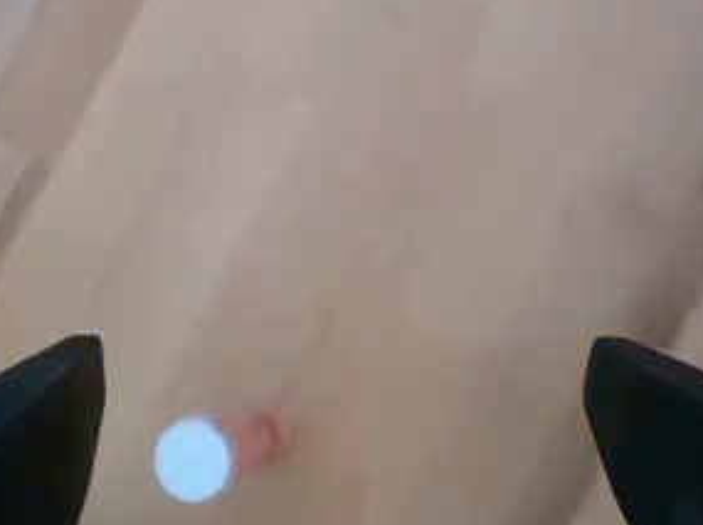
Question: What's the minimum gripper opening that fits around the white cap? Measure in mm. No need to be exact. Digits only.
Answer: 27

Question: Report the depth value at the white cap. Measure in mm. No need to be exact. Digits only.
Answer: 262

